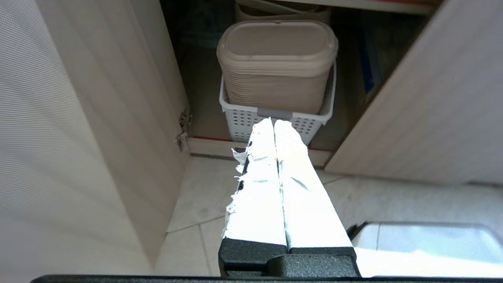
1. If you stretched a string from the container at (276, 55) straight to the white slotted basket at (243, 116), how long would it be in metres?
0.173
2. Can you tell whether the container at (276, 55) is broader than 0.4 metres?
No
